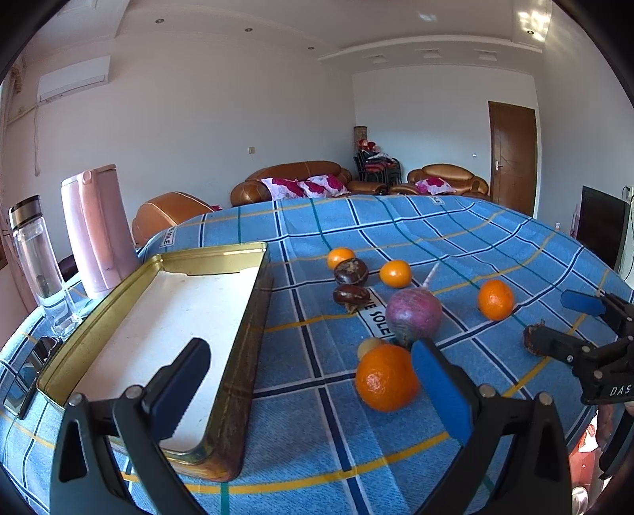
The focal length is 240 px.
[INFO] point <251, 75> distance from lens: 2.27 m
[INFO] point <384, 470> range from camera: 0.10 m
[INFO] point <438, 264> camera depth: 0.33 m
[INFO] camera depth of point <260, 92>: 2.48 m
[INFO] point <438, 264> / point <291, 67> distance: 3.83 m
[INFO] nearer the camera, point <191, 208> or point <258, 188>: Point <191, 208>
